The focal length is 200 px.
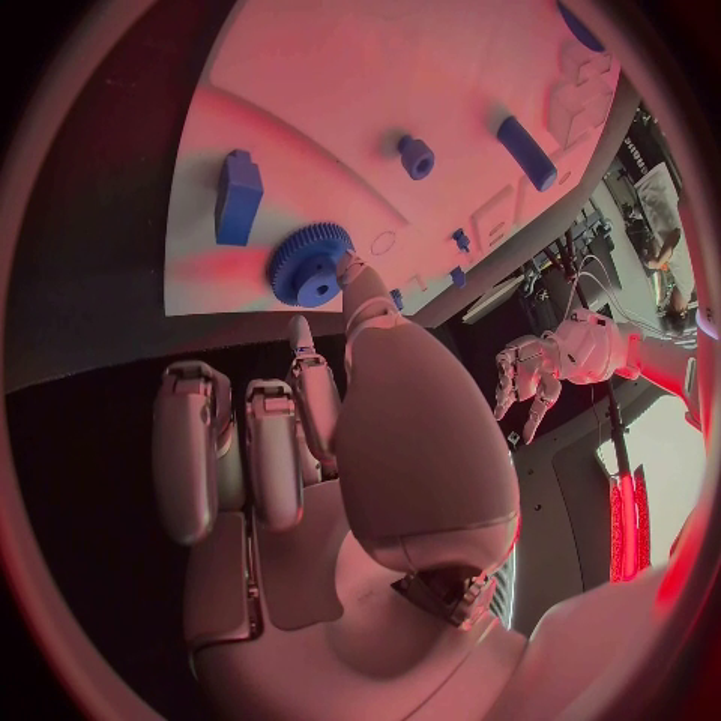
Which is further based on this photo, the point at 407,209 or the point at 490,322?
the point at 490,322

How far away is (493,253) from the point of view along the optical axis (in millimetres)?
292

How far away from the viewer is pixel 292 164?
0.069m

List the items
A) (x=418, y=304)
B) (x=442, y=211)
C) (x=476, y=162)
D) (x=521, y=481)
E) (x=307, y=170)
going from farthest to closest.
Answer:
(x=521, y=481), (x=418, y=304), (x=442, y=211), (x=476, y=162), (x=307, y=170)

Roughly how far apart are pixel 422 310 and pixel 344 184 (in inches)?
13.85

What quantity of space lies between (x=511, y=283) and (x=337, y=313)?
5.256 feet

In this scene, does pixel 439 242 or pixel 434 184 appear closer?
pixel 434 184

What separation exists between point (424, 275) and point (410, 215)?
13.5 centimetres

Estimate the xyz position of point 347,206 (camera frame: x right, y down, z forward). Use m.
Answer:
(-0.004, -0.072, 0.106)

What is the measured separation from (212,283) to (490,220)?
25.6 centimetres

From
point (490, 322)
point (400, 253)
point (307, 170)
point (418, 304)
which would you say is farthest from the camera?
point (490, 322)

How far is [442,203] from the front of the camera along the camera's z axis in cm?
13.0

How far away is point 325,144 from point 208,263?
0.079 metres

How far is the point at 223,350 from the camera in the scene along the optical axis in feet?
0.593

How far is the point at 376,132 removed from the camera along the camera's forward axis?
6.4 cm

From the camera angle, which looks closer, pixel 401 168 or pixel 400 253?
pixel 401 168

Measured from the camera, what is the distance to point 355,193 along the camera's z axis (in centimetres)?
9.9

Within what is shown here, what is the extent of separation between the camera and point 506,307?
6.573 feet

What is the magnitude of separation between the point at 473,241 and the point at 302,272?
0.226 metres

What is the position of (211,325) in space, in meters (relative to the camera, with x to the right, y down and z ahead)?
(-0.112, -0.022, 0.134)

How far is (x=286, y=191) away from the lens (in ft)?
0.263

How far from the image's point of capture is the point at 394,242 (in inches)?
6.27

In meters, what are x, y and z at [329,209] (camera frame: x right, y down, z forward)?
(-0.014, -0.068, 0.102)
